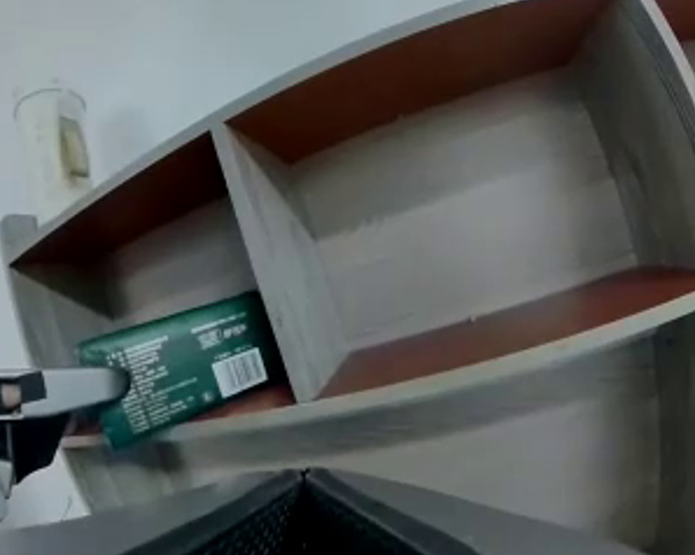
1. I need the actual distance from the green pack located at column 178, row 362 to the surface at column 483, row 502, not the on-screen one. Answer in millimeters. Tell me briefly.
It comes to 340 mm.
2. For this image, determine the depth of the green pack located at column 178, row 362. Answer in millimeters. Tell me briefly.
About 256 mm from the camera.
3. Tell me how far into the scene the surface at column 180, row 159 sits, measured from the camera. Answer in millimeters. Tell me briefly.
It's 252 mm away.
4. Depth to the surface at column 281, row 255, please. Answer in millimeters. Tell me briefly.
I'd say 253 mm.
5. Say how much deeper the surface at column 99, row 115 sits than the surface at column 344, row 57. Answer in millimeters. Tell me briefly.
It's 190 mm deeper.
